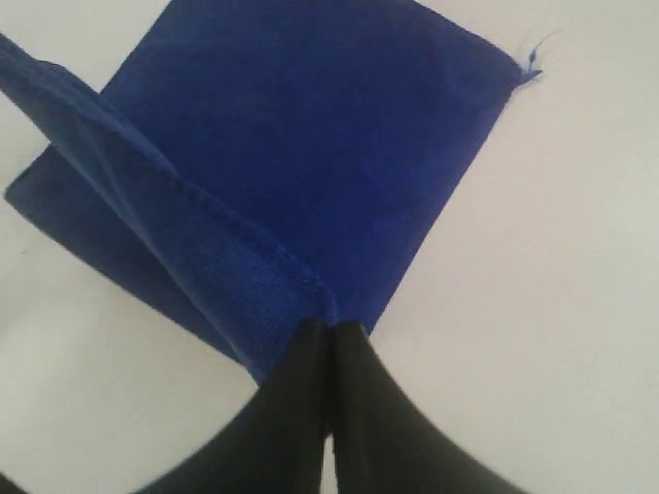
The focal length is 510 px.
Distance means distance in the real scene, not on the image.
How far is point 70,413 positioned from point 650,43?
21.56 inches

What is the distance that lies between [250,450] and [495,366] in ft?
1.120

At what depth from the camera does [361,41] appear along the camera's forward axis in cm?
43.5

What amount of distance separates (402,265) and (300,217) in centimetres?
8.8

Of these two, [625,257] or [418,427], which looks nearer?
[418,427]

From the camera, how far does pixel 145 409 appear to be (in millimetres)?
373

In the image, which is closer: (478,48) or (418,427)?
(418,427)

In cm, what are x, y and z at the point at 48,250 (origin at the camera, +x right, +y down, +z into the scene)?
(-22.1, 2.1, 40.4)

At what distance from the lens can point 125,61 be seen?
1.449 feet

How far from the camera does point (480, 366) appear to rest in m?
0.373

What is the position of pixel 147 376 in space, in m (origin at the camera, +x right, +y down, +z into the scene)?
(-0.134, 0.113, 0.379)

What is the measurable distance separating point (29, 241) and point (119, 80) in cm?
15.2

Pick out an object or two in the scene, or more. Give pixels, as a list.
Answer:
- frayed thread (530, 70)

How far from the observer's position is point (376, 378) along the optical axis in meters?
0.090

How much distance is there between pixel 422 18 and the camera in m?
0.441

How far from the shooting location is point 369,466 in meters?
0.065

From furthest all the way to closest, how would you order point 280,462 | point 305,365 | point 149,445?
point 149,445 → point 305,365 → point 280,462

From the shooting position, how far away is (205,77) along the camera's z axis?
432mm
